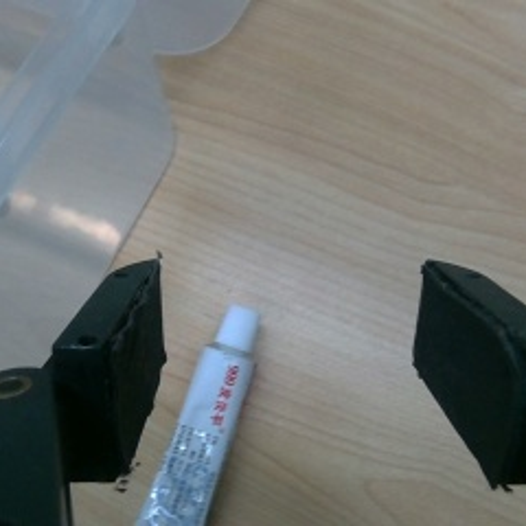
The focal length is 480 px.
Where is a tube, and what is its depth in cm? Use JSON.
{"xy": [209, 432], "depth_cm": 16.7}
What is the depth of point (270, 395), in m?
0.189
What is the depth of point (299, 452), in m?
0.182
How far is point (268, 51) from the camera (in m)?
0.237
